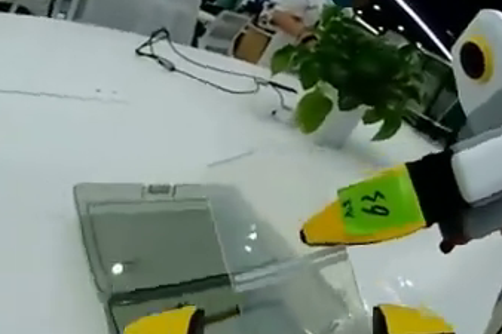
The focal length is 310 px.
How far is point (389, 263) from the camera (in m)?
0.386
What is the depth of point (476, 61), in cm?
14.4
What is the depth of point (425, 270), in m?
0.410
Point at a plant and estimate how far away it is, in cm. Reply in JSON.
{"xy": [372, 73], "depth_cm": 59.0}
